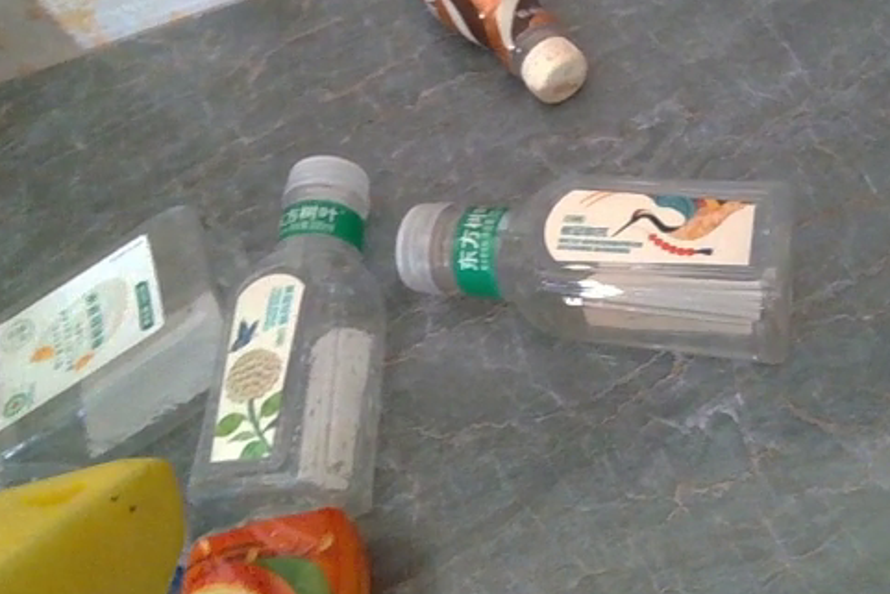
Q1. Supposing the image were spun a quarter turn twice, would the green label seen at (476, 243) lie to the right or left of the white label seen at (106, 309)?
A1. Left.

Q2. If the robot was trying to centre the white label seen at (106, 309), did its aim overshoot to the left?
A2. No.

Q3. Moving a pointer leftward across the image, is the green label seen at (476, 243) reached after the colourful label seen at (265, 317)?
A3. No.

